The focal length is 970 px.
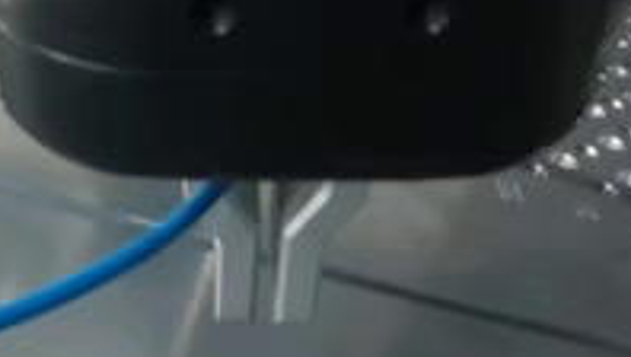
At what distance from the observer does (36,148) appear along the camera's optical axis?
0.197 meters

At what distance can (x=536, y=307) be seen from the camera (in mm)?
210

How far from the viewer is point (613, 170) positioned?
0.282 m

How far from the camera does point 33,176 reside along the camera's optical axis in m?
0.188

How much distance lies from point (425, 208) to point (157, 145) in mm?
147

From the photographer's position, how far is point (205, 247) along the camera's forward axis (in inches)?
7.41

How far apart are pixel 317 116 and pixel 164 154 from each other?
0.015 metres

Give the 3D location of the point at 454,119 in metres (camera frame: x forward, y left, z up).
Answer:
(0.090, -0.012, 0.005)

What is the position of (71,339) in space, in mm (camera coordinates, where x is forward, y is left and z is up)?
(154, 40, -26)

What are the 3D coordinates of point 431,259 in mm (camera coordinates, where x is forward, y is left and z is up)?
(212, -25, -18)

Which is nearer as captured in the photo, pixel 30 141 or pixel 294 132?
pixel 294 132

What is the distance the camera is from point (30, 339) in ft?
0.493

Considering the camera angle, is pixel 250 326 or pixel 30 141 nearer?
pixel 250 326

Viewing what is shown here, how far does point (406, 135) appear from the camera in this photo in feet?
0.296

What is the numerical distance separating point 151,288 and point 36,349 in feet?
0.092

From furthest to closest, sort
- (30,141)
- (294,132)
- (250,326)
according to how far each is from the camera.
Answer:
1. (30,141)
2. (250,326)
3. (294,132)

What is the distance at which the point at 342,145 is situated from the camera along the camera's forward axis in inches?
3.54

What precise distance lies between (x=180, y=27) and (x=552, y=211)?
7.23 inches

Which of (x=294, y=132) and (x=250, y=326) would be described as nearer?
(x=294, y=132)

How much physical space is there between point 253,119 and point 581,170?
203mm

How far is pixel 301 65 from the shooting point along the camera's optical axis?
3.30 inches

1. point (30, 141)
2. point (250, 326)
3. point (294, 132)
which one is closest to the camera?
point (294, 132)

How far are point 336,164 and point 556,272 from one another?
0.146 metres
